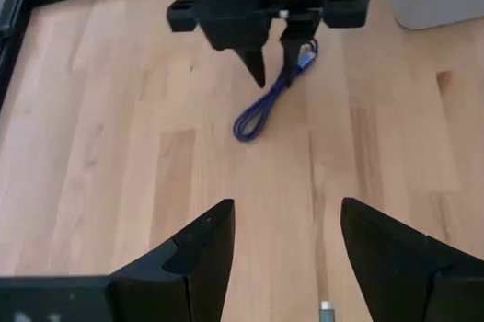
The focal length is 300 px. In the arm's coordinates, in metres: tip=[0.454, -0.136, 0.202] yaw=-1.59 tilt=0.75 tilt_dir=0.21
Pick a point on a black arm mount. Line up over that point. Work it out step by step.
Black arm mount: pixel (233, 14)
Where the gripper would land: (317, 253)
Error right in the image ≈ -0.039 m
Error up in the image ≈ 0.143 m
Image right, in the arm's axes = (cos(yaw), sin(yaw)) = (cos(-1.59), sin(-1.59)) = (-0.019, -1.000)
Image up, in the arm's axes = (-sin(yaw), cos(yaw)) = (1.000, -0.019)
Move = error right · image right + error up · image up = -0.039 · (-0.019, -1.000) + 0.143 · (1.000, -0.019) = (0.144, 0.036) m
Goal = tip + move = (0.454, -0.136) + (0.144, 0.036) = (0.598, -0.100) m
Distance to move = √(0.144² + 0.036²) = 0.148 m
Lined up already (within 0.02 m)? 0.148 ≥ 0.02, so no
